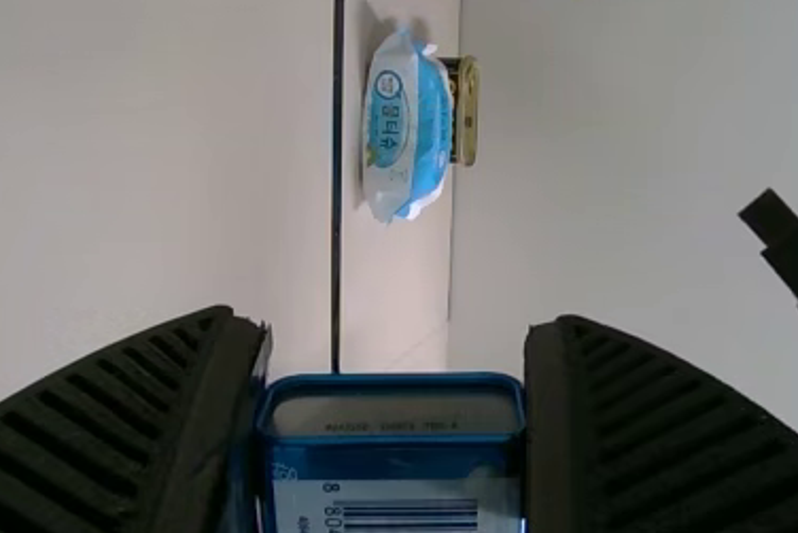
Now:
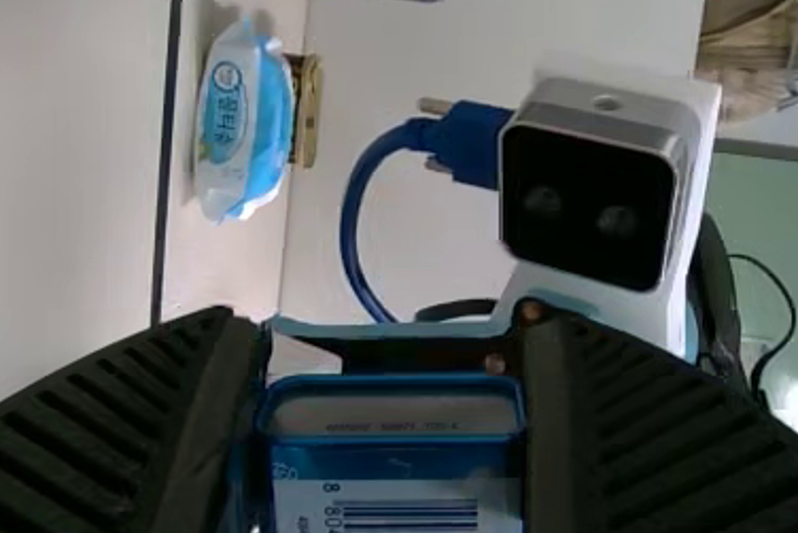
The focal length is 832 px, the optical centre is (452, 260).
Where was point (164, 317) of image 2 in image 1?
[343, 315]
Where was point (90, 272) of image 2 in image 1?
[276, 275]
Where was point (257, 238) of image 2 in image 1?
[425, 237]
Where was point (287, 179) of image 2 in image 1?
[450, 177]
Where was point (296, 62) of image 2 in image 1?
[452, 65]
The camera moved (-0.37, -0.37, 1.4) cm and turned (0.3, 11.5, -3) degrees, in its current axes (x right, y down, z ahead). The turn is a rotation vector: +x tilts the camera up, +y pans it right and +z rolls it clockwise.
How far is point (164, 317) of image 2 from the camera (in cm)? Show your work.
Same point in image 1: (343, 315)
Lens distortion: small
With the camera's turn undone = (343, 315) rotated by (-0.3, -11.5, 3) degrees = (163, 312)
Shift in y = 312 - 317 = -5 px, too small to triangulate
Depth by eye ≈ 60.0 cm
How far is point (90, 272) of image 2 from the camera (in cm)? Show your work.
Same point in image 1: (276, 275)
Lens distortion: small
With the camera's turn undone = (276, 275) rotated by (-0.3, -11.5, 3) degrees = (91, 266)
Shift in y = 266 - 272 = -6 px, too small to triangulate
Depth by eye ≈ 48.7 cm
